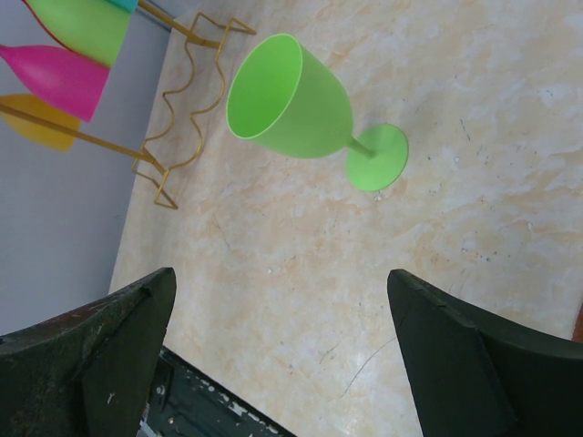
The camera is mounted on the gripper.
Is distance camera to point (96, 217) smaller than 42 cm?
no
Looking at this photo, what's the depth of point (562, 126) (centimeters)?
around 27.0 cm
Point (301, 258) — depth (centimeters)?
around 42.4 cm
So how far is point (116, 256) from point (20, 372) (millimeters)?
around 890 mm
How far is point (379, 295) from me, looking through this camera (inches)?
around 13.6 in
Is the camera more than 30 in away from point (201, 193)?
no
